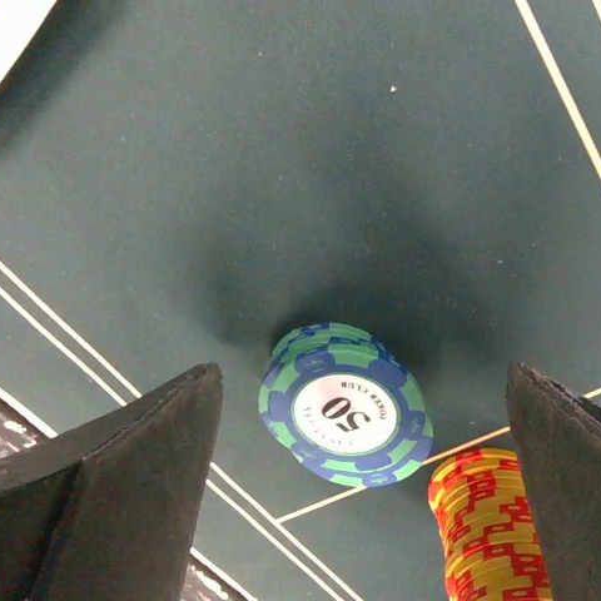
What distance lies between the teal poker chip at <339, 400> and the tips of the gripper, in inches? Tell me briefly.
0.6 inches.
